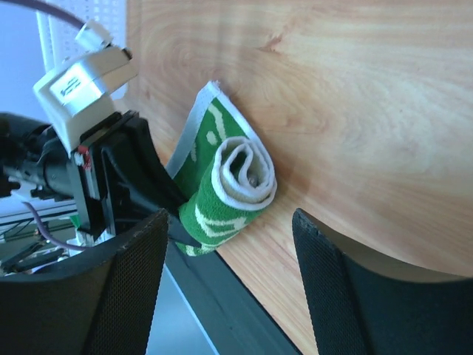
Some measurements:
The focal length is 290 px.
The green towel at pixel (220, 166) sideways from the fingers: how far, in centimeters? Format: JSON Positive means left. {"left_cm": 0.7}
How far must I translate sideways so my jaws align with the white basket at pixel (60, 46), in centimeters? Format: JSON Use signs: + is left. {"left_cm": 22.7}
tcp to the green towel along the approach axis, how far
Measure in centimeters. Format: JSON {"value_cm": 4.3}
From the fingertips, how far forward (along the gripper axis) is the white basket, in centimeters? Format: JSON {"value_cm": 28.9}
